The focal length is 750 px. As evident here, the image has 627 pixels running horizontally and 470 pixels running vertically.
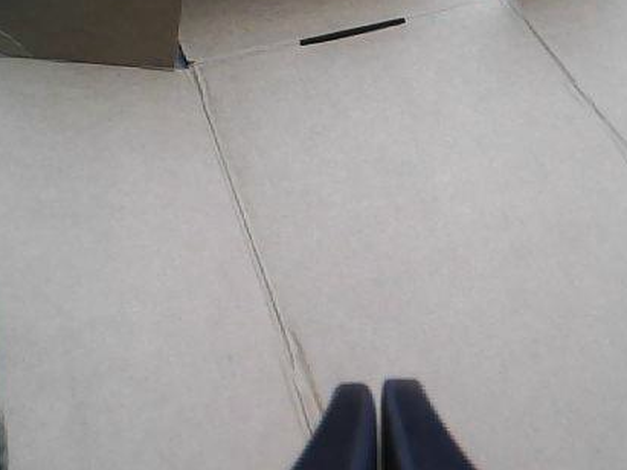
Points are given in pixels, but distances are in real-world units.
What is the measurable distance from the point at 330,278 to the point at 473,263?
0.060 meters

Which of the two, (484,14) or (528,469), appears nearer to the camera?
(528,469)

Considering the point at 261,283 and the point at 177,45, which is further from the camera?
the point at 177,45

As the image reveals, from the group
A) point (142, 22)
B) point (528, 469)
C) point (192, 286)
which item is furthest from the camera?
point (142, 22)

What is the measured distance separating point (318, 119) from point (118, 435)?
0.175 meters

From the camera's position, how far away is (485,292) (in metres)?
0.302

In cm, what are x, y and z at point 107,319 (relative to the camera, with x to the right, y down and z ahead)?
(-8.1, 3.4, 30.6)

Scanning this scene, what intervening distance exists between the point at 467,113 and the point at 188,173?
0.137m

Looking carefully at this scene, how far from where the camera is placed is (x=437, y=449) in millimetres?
92

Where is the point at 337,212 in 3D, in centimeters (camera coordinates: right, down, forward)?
(1.1, -1.0, 33.3)

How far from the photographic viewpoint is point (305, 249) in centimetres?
32.1

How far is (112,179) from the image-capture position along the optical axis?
0.354 meters

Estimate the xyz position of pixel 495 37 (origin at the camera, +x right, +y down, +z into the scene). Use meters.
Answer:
(0.098, -0.107, 0.402)

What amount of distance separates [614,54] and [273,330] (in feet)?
0.774

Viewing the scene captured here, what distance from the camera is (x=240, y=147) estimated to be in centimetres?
36.2

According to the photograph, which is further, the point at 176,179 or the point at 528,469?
the point at 176,179

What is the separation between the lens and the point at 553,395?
0.892ft

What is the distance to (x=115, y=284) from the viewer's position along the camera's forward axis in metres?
0.317

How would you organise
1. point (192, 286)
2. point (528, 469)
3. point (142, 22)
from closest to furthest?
point (528, 469), point (192, 286), point (142, 22)

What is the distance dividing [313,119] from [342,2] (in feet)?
0.317

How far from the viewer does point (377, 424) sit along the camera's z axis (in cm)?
10.1

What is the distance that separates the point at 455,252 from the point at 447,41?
0.464ft

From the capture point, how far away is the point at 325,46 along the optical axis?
0.406m
